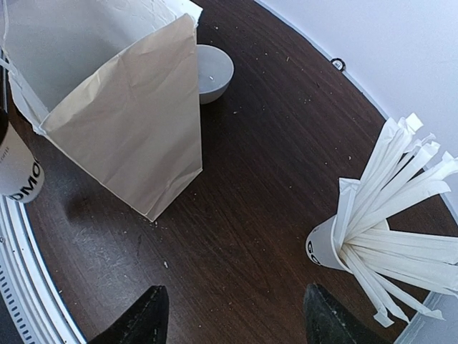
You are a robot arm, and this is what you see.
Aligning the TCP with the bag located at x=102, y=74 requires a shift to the left.
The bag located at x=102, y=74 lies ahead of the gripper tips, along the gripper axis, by 0.05 meters.
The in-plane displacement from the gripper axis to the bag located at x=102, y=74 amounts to 0.07 meters left and 0.09 meters up.
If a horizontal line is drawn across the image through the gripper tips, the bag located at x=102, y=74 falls above it.
